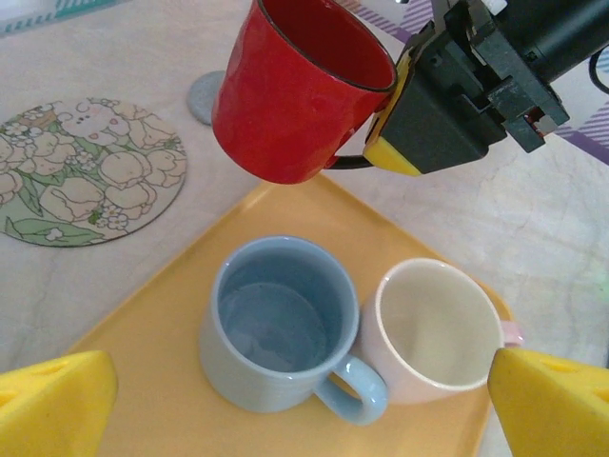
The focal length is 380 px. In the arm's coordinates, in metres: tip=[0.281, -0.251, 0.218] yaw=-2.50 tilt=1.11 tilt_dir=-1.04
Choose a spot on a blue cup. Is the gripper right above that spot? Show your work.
Blue cup: at (282, 319)
Going straight down, the gripper lands at: (239, 455)
Error right in the picture: about 0.026 m
Error up in the picture: about 0.093 m
Picture right, in the arm's axes = (cos(yaw), sin(yaw)) = (cos(-2.50), sin(-2.50)) = (-0.801, -0.598)
Picture up, in the arm's axes = (-sin(yaw), cos(yaw)) = (0.598, -0.801)
Move = error right * picture right + error up * picture up = 0.026 * (-0.801, -0.598) + 0.093 * (0.598, -0.801) = (0.035, -0.090) m
Goal = tip + move = (0.281, -0.251) + (0.035, -0.090) = (0.316, -0.341) m
Length of the move = sqrt(0.035^2 + (-0.090)^2) = 0.097 m
Lined up (within 0.02 m)? 0.097 >= 0.02, so no
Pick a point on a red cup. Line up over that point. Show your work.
Red cup: at (309, 73)
Going straight down, the gripper lands at: (239, 455)
Error right in the picture: about 0.006 m
Error up in the picture: about 0.133 m
Picture right, in the arm's axes = (cos(yaw), sin(yaw)) = (cos(-2.50), sin(-2.50)) = (-0.801, -0.598)
Picture up, in the arm's axes = (-sin(yaw), cos(yaw)) = (0.598, -0.801)
Move = error right * picture right + error up * picture up = 0.006 * (-0.801, -0.598) + 0.133 * (0.598, -0.801) = (0.075, -0.110) m
Goal = tip + move = (0.281, -0.251) + (0.075, -0.110) = (0.356, -0.361) m
Length of the move = sqrt(0.075^2 + (-0.110)^2) = 0.133 m
Lined up already (within 0.02 m)? 0.133 >= 0.02, so no
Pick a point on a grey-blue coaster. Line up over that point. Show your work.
Grey-blue coaster: at (204, 89)
Going straight down, the gripper lands at: (239, 455)
Error right in the picture: about -0.073 m
Error up in the picture: about 0.364 m
Picture right, in the arm's axes = (cos(yaw), sin(yaw)) = (cos(-2.50), sin(-2.50)) = (-0.801, -0.598)
Picture up, in the arm's axes = (-sin(yaw), cos(yaw)) = (0.598, -0.801)
Move = error right * picture right + error up * picture up = -0.073 * (-0.801, -0.598) + 0.364 * (0.598, -0.801) = (0.276, -0.248) m
Goal = tip + move = (0.281, -0.251) + (0.276, -0.248) = (0.557, -0.499) m
Length of the move = sqrt(0.276^2 + (-0.248)^2) = 0.371 m
Lined up already (within 0.02 m)? 0.371 >= 0.02, so no
